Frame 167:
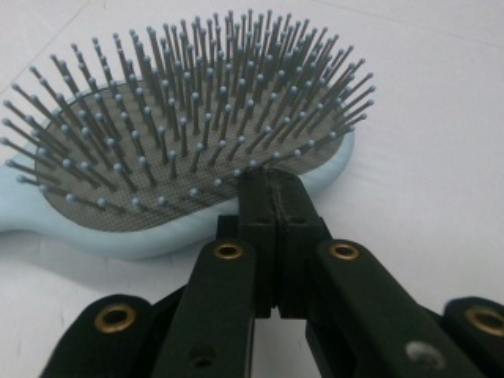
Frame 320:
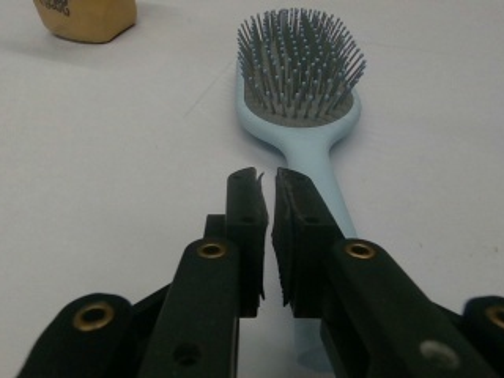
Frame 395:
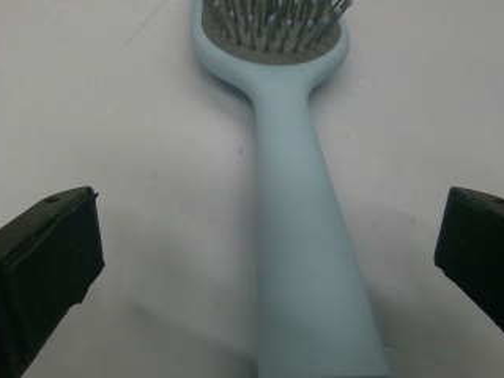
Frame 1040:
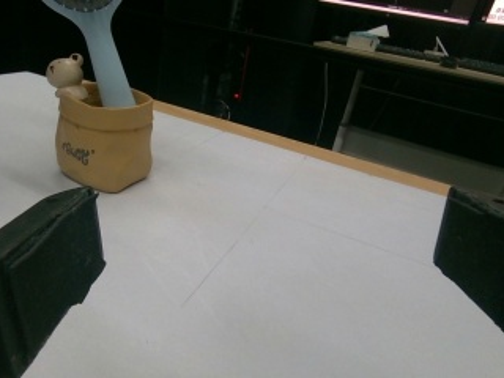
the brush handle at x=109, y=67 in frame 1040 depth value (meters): 0.270
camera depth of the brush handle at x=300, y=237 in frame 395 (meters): 0.096
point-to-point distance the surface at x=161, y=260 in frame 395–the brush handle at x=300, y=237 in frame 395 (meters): 0.046
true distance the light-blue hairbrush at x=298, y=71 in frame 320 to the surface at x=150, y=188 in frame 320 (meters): 0.098
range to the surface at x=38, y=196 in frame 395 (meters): 0.119
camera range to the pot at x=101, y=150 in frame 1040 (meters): 0.270
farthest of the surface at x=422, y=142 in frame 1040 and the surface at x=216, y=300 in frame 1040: surface at x=422, y=142 in frame 1040
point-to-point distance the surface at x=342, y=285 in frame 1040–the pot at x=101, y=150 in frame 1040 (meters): 0.210
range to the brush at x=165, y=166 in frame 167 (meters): 0.092
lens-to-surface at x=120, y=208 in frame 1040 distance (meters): 0.276
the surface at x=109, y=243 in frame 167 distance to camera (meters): 0.084
